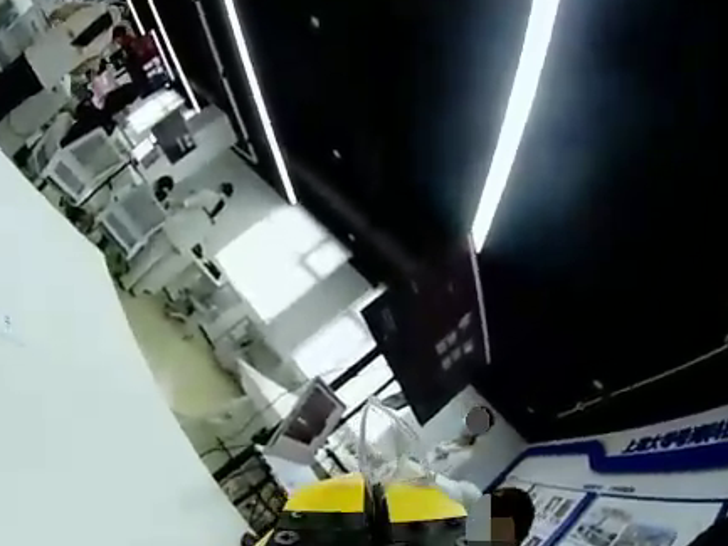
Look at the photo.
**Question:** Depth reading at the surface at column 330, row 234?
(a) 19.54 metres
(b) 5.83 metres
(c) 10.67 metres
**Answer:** b

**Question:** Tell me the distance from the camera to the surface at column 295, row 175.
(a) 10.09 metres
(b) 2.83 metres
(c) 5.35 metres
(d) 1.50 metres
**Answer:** c

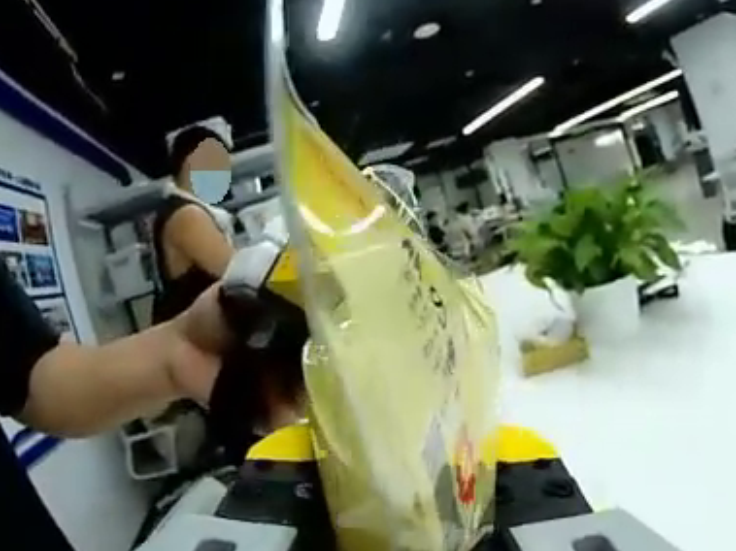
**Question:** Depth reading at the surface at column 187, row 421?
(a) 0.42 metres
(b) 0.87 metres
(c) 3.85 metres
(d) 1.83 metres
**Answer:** d

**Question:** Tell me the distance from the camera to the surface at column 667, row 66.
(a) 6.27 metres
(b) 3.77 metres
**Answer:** b

